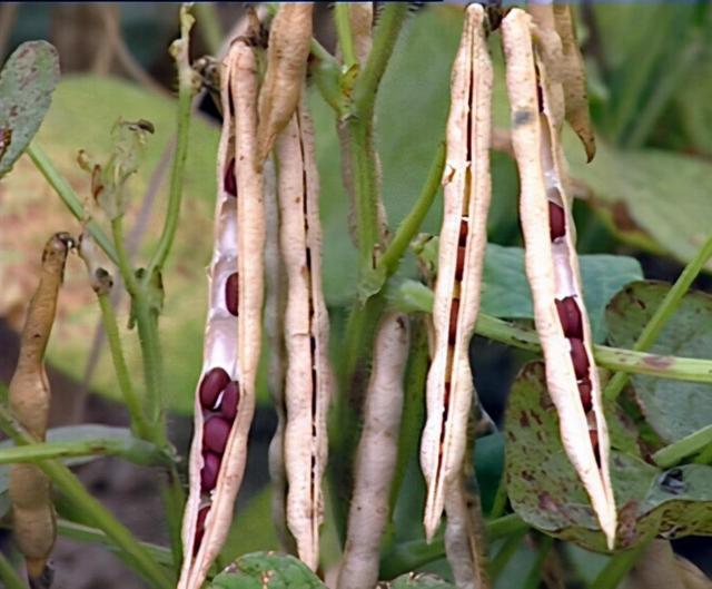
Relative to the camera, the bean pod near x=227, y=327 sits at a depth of 34.7 cm.
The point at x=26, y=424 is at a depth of 39.2 cm.
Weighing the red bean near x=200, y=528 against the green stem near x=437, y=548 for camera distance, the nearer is the red bean.
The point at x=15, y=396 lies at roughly 39.1 cm from the camera.
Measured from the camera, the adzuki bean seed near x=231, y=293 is 34.7 cm away.
